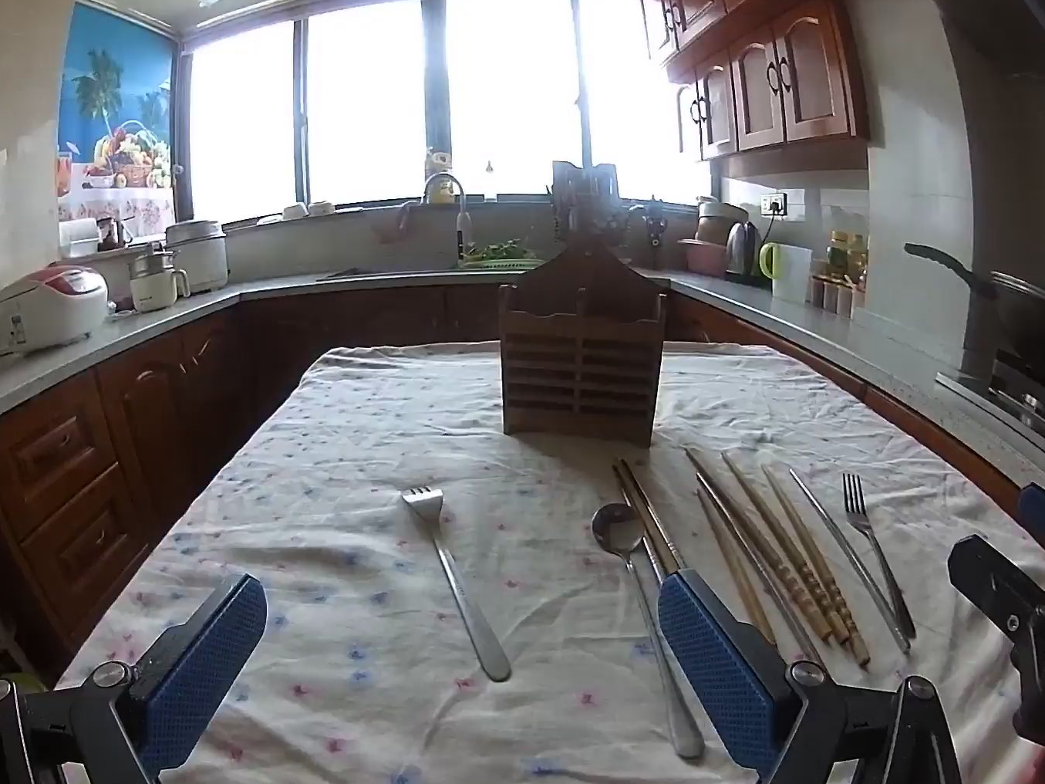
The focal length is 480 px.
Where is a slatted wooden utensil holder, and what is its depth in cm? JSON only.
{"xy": [582, 326], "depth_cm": 38.7}
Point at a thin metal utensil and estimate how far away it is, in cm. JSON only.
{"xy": [424, 500], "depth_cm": 32.4}
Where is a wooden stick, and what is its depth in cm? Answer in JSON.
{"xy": [753, 535], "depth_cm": 27.7}
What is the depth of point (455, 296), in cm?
141.3
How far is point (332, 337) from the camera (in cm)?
148.8
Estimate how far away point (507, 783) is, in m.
0.148
